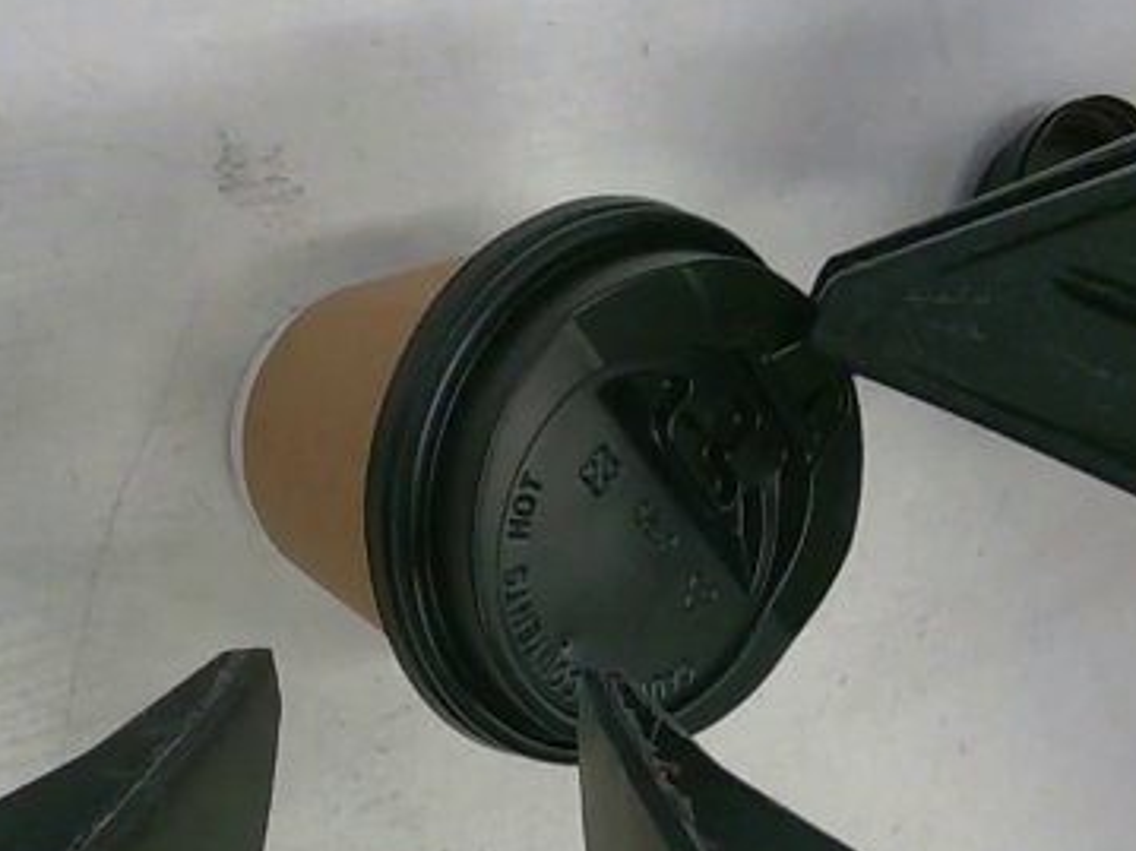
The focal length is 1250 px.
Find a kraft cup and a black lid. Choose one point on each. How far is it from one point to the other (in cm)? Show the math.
Kraft cup: at (314, 390), depth ≈ 21.3 cm
Black lid: at (615, 466), depth ≈ 18.1 cm
Difference across the image ≈ 5.0 cm
Depth difference = 21.3 - 18.1 = 3.2 cm
Distance = √(difference across the image² + depth difference²) = √(5.0² + 3.2²) = 5.9 cm
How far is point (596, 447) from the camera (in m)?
0.18
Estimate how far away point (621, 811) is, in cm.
10.5
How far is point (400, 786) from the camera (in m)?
0.30
